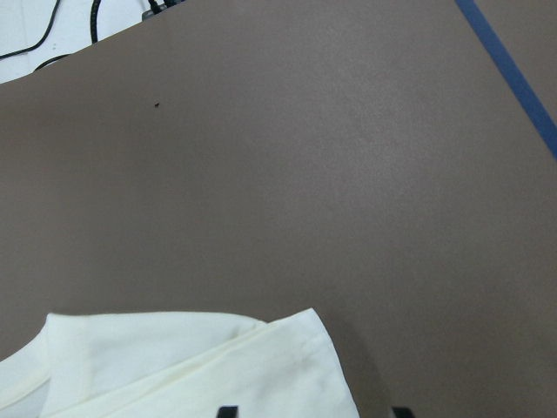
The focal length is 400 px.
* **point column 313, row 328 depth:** 215 millimetres
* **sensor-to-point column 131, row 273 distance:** 253 millimetres
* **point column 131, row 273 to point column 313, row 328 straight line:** 119 millimetres
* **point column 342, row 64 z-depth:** 265 millimetres
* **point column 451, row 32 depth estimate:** 255 millimetres
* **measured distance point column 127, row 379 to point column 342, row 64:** 235 millimetres
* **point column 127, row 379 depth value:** 233 millimetres
